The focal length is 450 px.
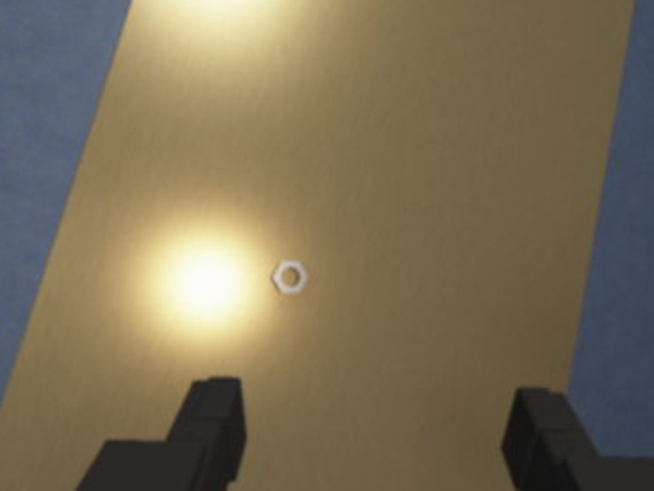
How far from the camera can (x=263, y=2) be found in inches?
15.80

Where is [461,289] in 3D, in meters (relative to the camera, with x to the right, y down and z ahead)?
(0.135, 0.045, 0.442)

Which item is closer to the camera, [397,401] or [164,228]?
[164,228]

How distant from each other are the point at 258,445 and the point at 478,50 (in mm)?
439

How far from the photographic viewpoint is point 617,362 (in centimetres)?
152.5

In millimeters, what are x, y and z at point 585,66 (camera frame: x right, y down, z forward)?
(301, -206, 523)

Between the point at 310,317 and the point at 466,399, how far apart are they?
18.4cm

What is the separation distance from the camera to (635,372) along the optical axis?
155.0 centimetres

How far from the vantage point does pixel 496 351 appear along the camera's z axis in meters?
0.450

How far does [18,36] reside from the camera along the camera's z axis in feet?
3.367

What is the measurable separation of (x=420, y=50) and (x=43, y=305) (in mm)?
394

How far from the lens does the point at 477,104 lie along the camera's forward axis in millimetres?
467

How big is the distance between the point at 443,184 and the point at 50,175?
36.31 inches

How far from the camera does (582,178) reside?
19.99 inches

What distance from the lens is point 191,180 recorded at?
1.206 feet
